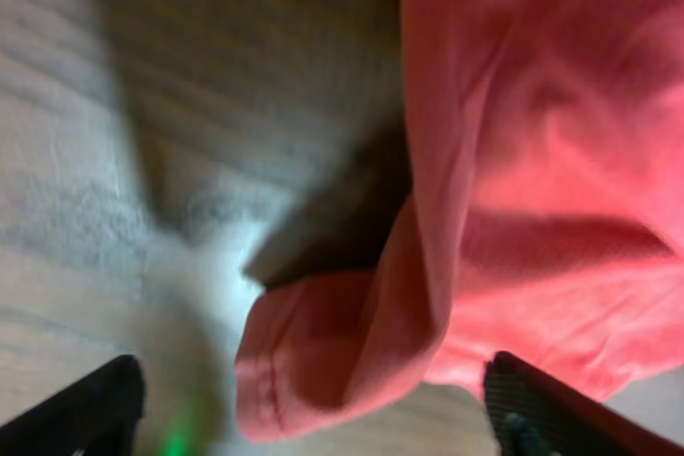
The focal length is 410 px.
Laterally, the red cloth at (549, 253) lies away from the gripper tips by 3.0 inches to the right.
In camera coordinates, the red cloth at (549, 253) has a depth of 5.3 inches.
